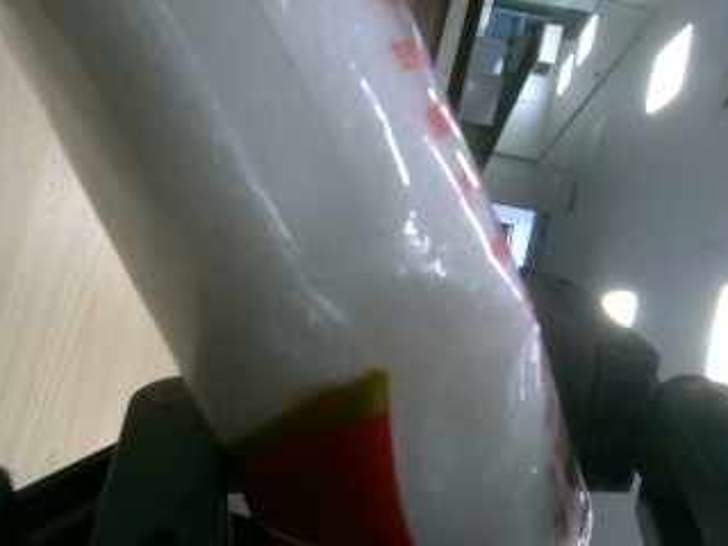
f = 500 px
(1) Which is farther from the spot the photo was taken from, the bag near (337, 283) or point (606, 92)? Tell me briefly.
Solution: Point (606, 92) is further.
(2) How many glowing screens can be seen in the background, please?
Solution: There is one glowing screen visible in the background.
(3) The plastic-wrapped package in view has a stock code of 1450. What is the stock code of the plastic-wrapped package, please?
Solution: Stock code 1450.
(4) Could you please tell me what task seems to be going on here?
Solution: A gripper seems to be holding or picking up a shiny plastic-wrapped package.
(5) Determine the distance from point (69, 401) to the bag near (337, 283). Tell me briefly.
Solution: Approximately 12.1 inches.
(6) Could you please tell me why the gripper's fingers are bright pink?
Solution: The gripper's fingers are actually black or dark grey, not bright pink.
